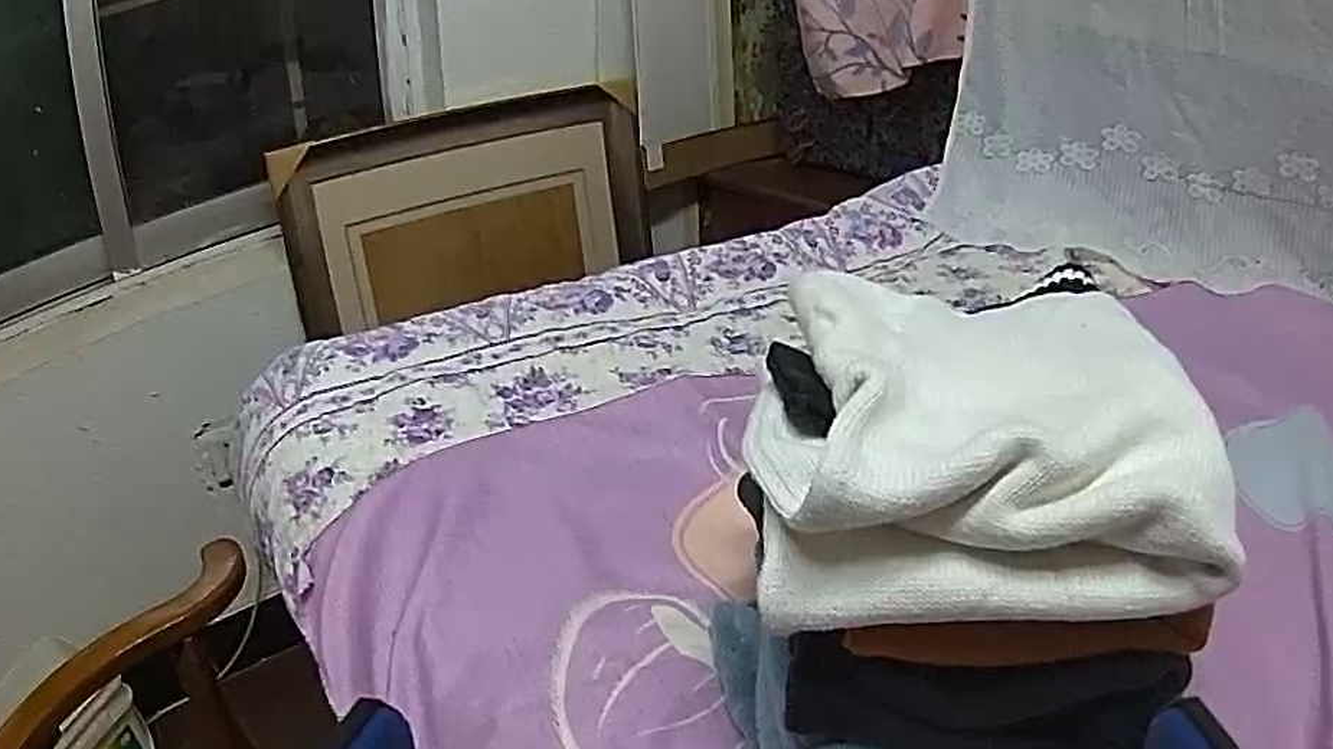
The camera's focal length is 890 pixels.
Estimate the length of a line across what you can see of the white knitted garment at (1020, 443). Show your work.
Physical span ~ 17.7 cm
Opposite edges: (745, 454), (1221, 436)
Apparent span = sqrt((1221 - 745)**2 + (454 - 436)**2) = 476 px
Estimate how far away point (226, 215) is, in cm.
124.4
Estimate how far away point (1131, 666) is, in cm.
31.3
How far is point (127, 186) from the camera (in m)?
1.125
